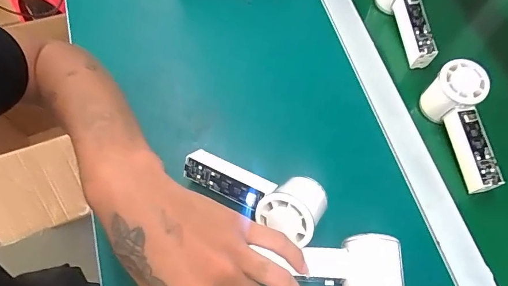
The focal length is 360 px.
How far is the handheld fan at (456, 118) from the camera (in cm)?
41.2
